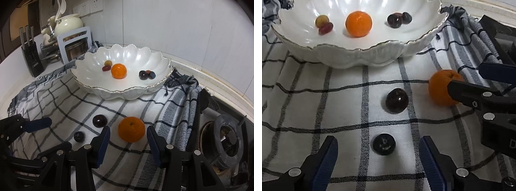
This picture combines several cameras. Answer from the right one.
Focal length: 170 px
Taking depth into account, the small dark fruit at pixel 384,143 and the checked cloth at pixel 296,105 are 0.121 m apart.
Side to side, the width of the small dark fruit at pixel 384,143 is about 0.023 m.
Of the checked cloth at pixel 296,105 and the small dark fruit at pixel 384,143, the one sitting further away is the checked cloth.
